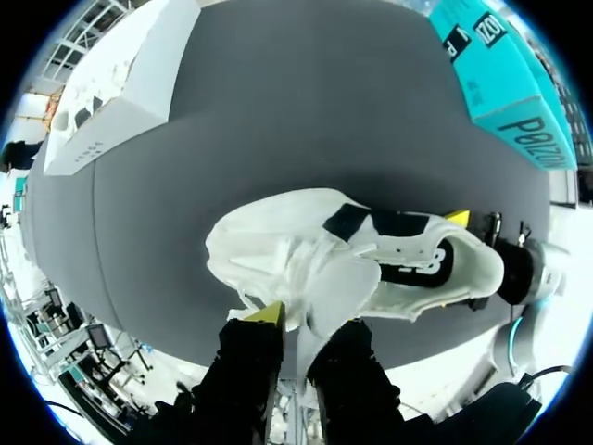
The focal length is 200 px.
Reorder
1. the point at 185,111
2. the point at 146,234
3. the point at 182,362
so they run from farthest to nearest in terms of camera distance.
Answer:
the point at 182,362 > the point at 146,234 > the point at 185,111

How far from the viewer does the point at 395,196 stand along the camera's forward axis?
206 mm

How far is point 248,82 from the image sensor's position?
189mm

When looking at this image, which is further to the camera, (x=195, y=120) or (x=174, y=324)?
(x=174, y=324)

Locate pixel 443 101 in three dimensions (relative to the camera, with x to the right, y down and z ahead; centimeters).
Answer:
(21.5, -18.5, 18.1)

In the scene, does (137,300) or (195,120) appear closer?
(195,120)

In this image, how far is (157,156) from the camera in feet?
0.670

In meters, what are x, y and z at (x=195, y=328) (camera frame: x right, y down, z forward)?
(-0.157, 0.155, 0.241)

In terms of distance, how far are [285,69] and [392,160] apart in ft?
0.566

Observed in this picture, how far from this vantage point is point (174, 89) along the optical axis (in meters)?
0.188

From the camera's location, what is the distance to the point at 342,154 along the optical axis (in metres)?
0.201

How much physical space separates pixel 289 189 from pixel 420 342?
319 millimetres

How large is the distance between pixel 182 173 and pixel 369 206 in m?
0.228

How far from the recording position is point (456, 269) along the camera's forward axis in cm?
16.7

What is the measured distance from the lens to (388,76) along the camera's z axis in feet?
0.594

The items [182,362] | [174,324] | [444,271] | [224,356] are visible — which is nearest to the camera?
[224,356]

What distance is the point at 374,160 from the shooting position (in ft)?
0.658

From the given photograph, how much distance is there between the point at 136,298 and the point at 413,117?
1.673ft

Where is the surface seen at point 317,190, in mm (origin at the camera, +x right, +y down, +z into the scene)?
(20, -36, 188)

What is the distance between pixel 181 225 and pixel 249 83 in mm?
198

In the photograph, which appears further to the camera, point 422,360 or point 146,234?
point 422,360

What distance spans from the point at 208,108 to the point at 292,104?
0.351 ft

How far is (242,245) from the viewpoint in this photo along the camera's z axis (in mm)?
161
